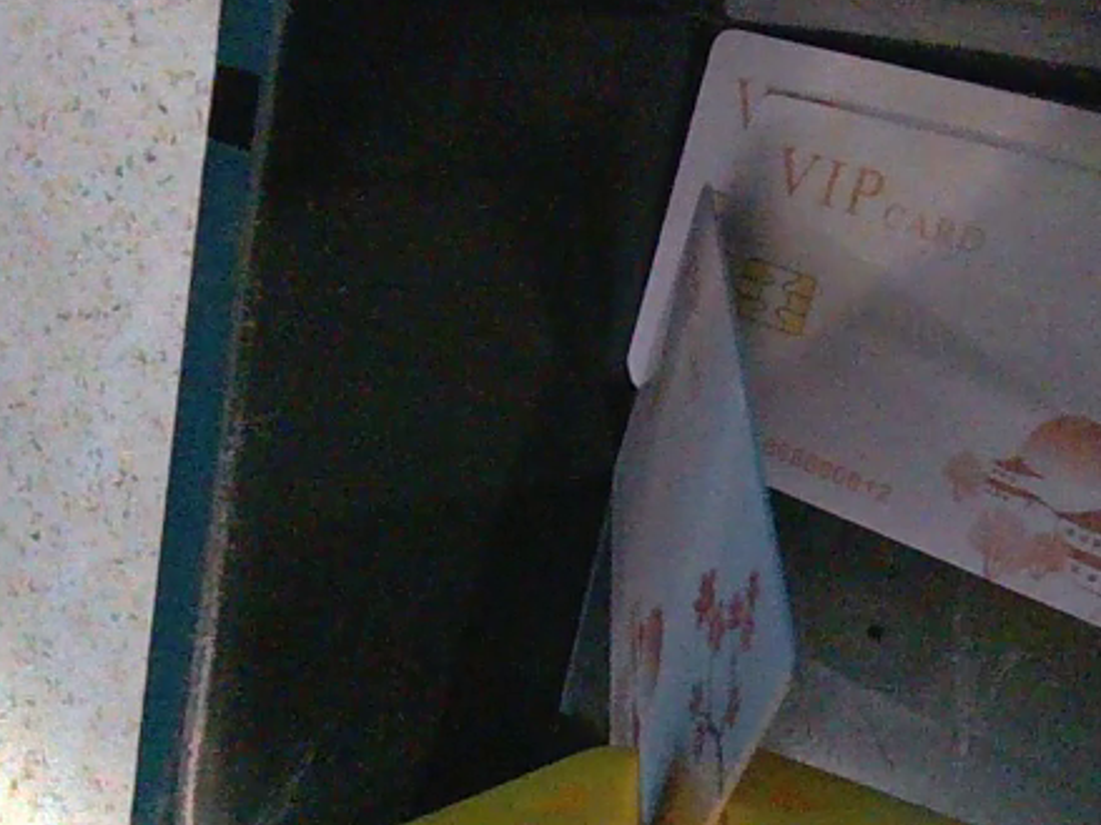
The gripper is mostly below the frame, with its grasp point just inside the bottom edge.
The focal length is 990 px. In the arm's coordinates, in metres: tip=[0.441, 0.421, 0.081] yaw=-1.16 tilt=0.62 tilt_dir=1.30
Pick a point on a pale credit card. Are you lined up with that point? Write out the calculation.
Pale credit card: at (698, 623)
Where the gripper would land, going straight down: (868, 636)
Gap right in the picture ≈ 0.002 m
Gap up in the picture ≈ 0.018 m
Picture right, in the arm's axes = (cos(yaw), sin(yaw)) = (cos(-1.16), sin(-1.16)) = (0.399, -0.917)
Picture up, in the arm's axes = (-sin(yaw), cos(yaw)) = (0.917, 0.399)
Move = gap right * picture right + gap up * picture up = 0.002 * (0.399, -0.917) + 0.018 * (0.917, 0.399) = (0.017, 0.005) m
Goal = tip + move = (0.441, 0.421) + (0.017, 0.005) = (0.458, 0.426) m
Distance to move = sqrt(0.017^2 + 0.005^2) = 0.018 m
Lined up (within 0.02 m)? 0.018 < 0.02, so yes
